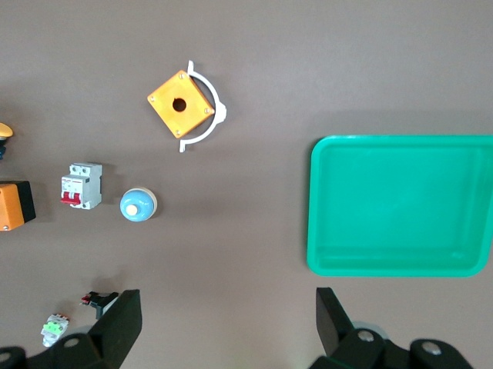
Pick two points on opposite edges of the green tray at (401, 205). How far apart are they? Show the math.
Physical span: about 26.1 cm
Edges: (400, 136), (400, 276)
Span in pixels = 276 - 136 = 140 px
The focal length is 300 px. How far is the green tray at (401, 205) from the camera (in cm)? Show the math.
Distance from the camera = focal length * physical span / span in pixels = 300 * 26.1 / 140 = 55.9 cm
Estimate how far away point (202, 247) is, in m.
0.59
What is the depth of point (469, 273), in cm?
55.3
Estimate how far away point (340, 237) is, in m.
0.57
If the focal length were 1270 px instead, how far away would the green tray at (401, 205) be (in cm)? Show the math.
Distance from the camera = focal length * physical span / span in pixels = 1270 * 26.1 / 140 = 236.8 cm
